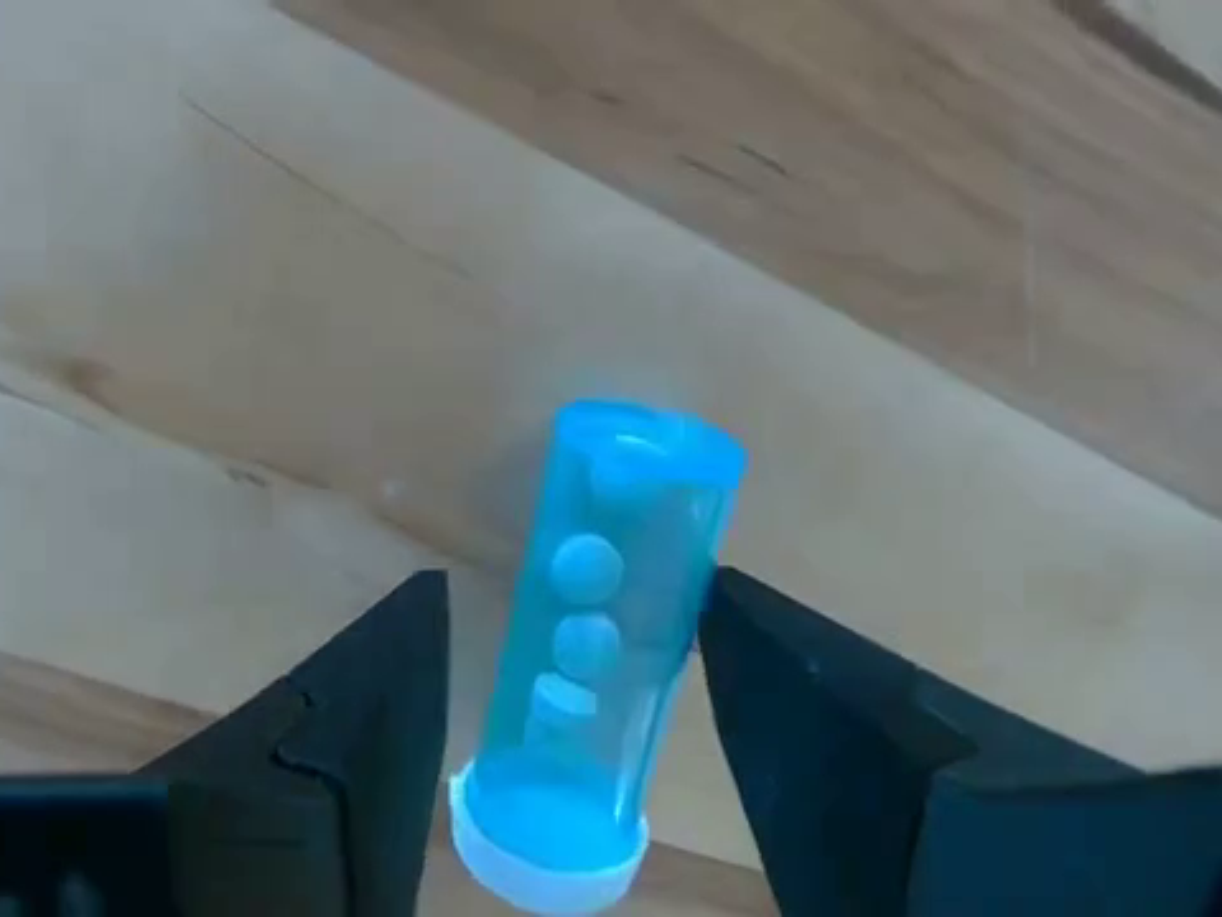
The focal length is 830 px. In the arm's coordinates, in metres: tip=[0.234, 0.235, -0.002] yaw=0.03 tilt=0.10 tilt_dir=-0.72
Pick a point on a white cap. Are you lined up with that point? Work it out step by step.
White cap: pixel (525, 880)
Spot straight below the gripper: (589, 600)
Gap right in the picture ≈ -0.010 m
Gap up in the picture ≈ -0.031 m
Picture right, in the arm's axes = (cos(yaw), sin(yaw)) = (cos(0.03), sin(0.03)) = (1.000, 0.030)
Picture up, in the arm's axes = (-sin(yaw), cos(yaw)) = (-0.030, 1.000)
Move = gap right × picture right + gap up × picture up = -0.010 × (1.000, 0.030) + (-0.031) × (-0.030, 1.000) = (-0.009, -0.031) m
Goal = tip + move = (0.234, 0.235) + (-0.009, -0.031) = (0.225, 0.204) m
Length of the move = √((-0.009)² + (-0.031)²) = 0.032 m
Lined up (within 0.02 m)? 0.032 ≥ 0.02, so no
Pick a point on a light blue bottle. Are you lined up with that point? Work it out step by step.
Light blue bottle: pixel (642, 469)
Spot straight below the gripper: (589, 600)
Gap right in the picture ≈ 0.005 m
Gap up in the picture ≈ 0.021 m
Picture right, in the arm's axes = (cos(yaw), sin(yaw)) = (cos(0.03), sin(0.03)) = (1.000, 0.030)
Picture up, in the arm's axes = (-sin(yaw), cos(yaw)) = (-0.030, 1.000)
Move = gap right × picture right + gap up × picture up = 0.005 × (1.000, 0.030) + 0.021 × (-0.030, 1.000) = (0.004, 0.021) m
Goal = tip + move = (0.234, 0.235) + (0.004, 0.021) = (0.238, 0.256) m
Length of the move = √(0.004² + 0.021²) = 0.021 m
Lined up (within 0.02 m)? 0.021 ≥ 0.02, so no
